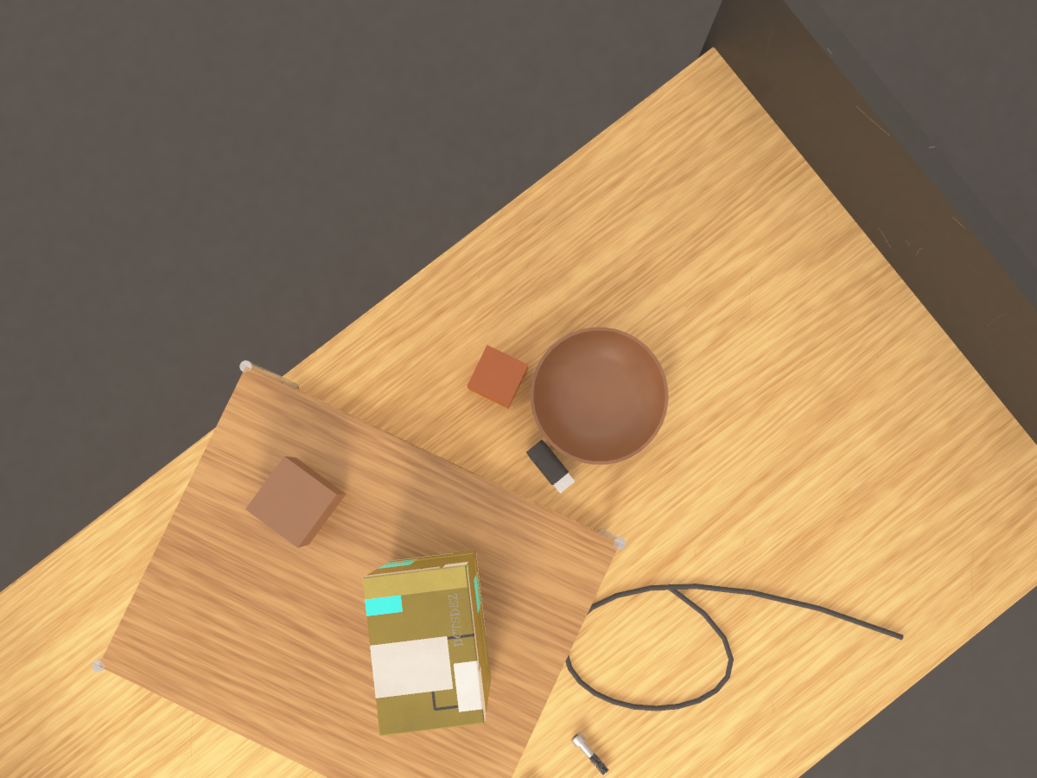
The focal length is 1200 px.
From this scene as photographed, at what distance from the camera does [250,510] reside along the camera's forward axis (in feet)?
2.780

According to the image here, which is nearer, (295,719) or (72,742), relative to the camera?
(295,719)

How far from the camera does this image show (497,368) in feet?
3.465

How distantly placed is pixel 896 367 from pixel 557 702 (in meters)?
0.430

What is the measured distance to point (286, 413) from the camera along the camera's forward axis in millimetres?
899

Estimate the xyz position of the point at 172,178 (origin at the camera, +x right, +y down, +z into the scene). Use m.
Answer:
(-0.512, -0.311, 1.781)

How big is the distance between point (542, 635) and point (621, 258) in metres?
0.380

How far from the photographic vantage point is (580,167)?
111.2 centimetres

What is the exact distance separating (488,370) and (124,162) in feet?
3.186

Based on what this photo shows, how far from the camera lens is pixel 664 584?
3.539 feet

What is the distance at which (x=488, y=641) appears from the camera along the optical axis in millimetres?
885

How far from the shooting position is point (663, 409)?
1065 millimetres

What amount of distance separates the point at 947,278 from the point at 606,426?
31.8cm

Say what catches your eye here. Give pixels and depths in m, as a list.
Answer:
- cube (295,501): 0.848 m
- block (498,376): 1.056 m

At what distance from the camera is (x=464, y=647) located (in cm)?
72.3

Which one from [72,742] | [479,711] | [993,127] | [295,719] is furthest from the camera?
[993,127]

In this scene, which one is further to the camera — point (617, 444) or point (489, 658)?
point (617, 444)

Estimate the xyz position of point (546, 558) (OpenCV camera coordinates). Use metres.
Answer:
(0.021, 0.126, 0.890)
